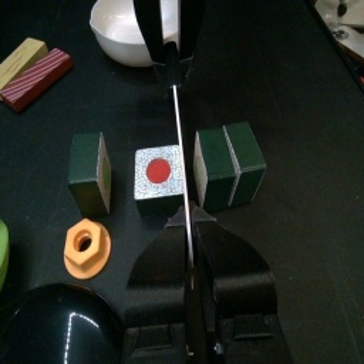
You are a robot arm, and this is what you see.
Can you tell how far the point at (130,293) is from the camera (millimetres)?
It's roughly 73 mm from the lens.
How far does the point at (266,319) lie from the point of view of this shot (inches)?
2.8 in.
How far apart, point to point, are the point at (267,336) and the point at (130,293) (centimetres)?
About 4.5 cm.
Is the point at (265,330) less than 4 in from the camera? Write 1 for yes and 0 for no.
1
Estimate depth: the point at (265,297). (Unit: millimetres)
72 mm or so.
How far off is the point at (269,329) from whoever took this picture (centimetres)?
Close to 7.0 cm.
